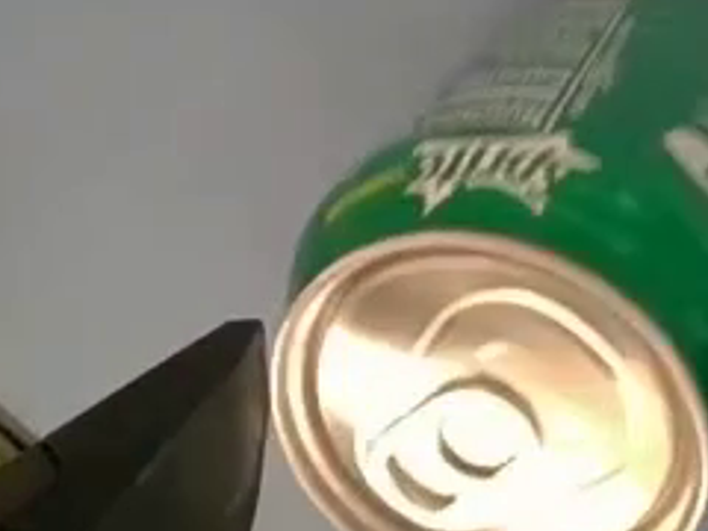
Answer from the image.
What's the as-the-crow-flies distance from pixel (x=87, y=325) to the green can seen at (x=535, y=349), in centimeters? ~22.0cm
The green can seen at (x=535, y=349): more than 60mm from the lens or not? yes
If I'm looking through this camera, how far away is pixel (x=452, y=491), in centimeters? ~10.0cm
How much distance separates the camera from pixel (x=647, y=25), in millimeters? ~140mm
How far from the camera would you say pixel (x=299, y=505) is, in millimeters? ~278mm
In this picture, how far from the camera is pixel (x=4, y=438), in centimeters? ~32.5cm
